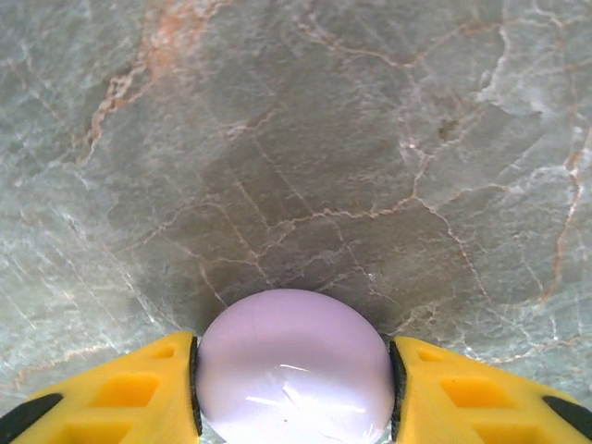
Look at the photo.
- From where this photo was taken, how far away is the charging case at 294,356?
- It's roughly 0.079 metres from the lens.
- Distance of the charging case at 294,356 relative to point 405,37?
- Somewhere around 0.068 metres.
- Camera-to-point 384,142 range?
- 0.075 metres, roughly.
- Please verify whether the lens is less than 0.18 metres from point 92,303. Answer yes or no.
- yes
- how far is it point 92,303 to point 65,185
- About 0.035 metres apart.
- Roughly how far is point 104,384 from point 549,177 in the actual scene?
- The distance is about 0.098 metres.
